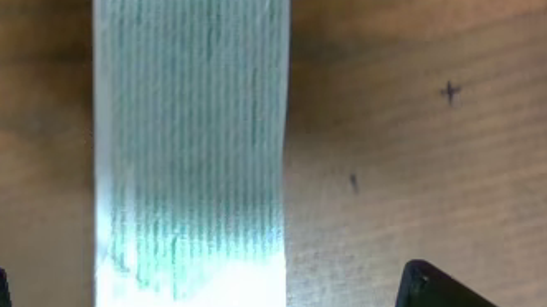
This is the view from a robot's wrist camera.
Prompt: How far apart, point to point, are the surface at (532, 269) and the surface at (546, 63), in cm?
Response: 6.1

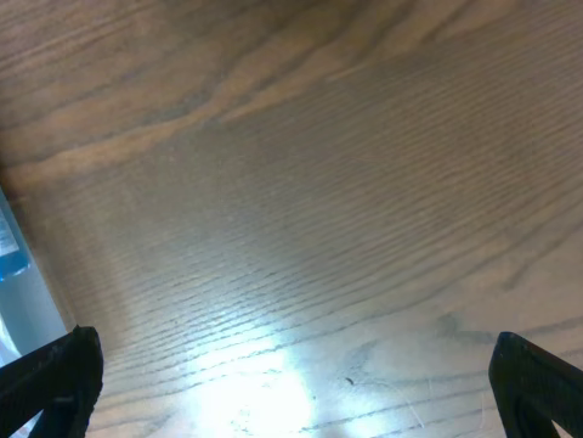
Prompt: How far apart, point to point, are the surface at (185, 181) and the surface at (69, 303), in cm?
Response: 12.1

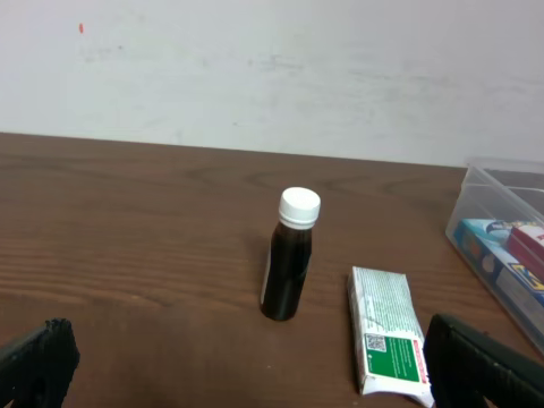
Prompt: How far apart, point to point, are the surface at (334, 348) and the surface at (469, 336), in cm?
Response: 23.4

